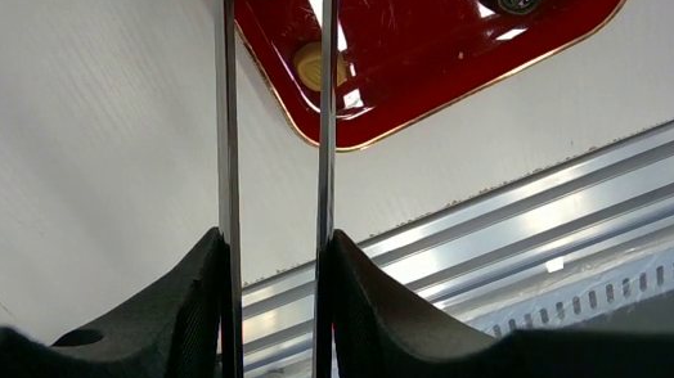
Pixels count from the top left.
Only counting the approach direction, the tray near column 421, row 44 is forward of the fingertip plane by 5 in.
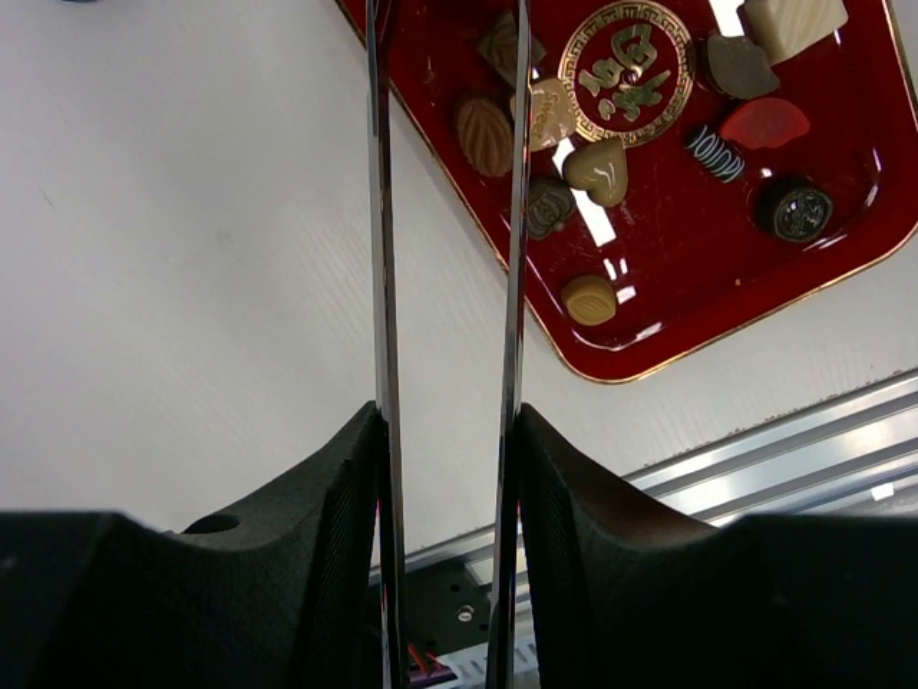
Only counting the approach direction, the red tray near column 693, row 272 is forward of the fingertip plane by 4 in.
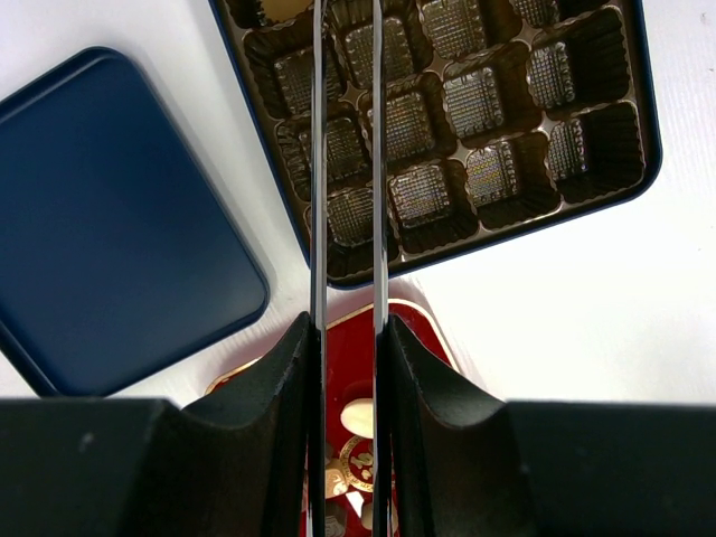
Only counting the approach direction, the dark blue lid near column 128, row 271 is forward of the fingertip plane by 4 in.
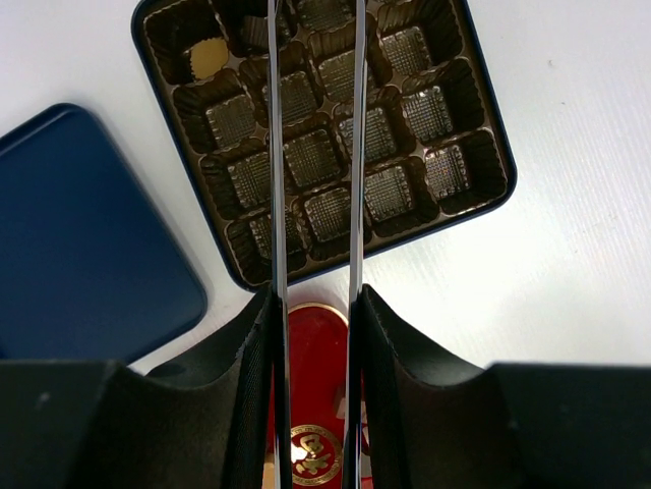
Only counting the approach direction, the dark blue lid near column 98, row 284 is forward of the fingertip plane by 4 in.
